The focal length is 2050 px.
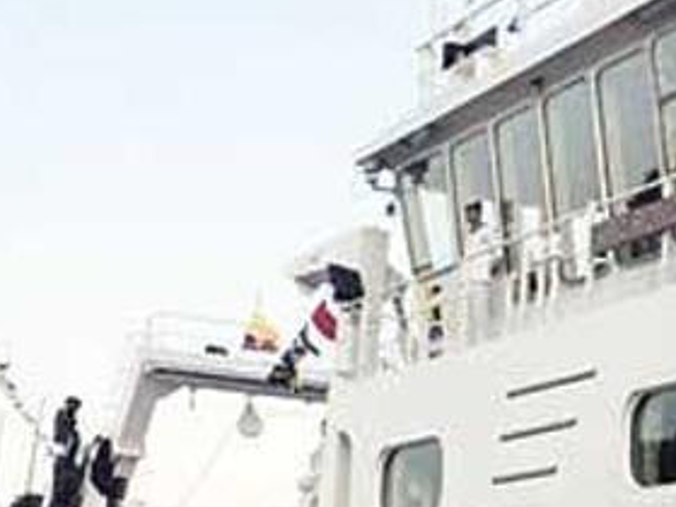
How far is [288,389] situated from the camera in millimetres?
19255

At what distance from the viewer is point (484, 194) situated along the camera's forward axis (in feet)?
40.6

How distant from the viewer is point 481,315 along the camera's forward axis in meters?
11.7

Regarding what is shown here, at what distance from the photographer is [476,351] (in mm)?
10800

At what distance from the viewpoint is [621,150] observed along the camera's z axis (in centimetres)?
1063

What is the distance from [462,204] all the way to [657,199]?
2509mm

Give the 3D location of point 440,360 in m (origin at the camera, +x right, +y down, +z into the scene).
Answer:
(0.56, 0.59, 11.19)

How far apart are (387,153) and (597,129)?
2.75m

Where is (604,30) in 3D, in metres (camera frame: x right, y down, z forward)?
(1.37, -1.15, 10.54)

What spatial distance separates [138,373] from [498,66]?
8.29 metres

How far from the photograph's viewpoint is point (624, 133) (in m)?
10.6

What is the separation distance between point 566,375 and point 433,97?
3.41 metres

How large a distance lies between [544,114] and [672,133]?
145cm

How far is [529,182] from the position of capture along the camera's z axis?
38.5 ft

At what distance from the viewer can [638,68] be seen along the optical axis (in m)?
10.5

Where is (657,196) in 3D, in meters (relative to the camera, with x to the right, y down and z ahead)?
(1.61, -0.29, 10.28)

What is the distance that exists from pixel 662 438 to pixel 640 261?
1399mm

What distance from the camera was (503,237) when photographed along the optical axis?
12014 millimetres
